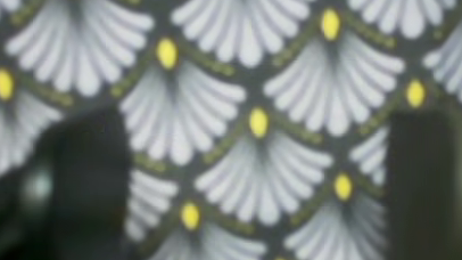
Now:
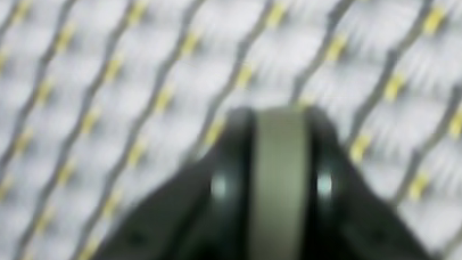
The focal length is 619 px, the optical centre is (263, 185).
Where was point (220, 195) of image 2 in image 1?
moved
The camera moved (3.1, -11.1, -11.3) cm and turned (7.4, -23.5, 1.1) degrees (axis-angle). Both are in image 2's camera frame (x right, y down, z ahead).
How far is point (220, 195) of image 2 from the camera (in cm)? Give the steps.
In image 1: it moved, so can't triangulate
Depth by eye ≈ 9.7 cm
